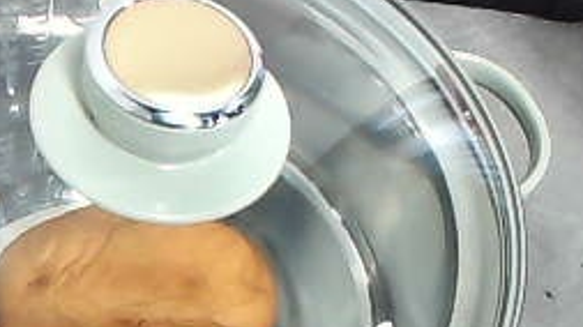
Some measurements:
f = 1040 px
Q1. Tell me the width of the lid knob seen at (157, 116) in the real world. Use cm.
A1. 6.1 cm.

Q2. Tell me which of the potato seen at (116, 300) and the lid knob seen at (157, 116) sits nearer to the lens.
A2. The lid knob.

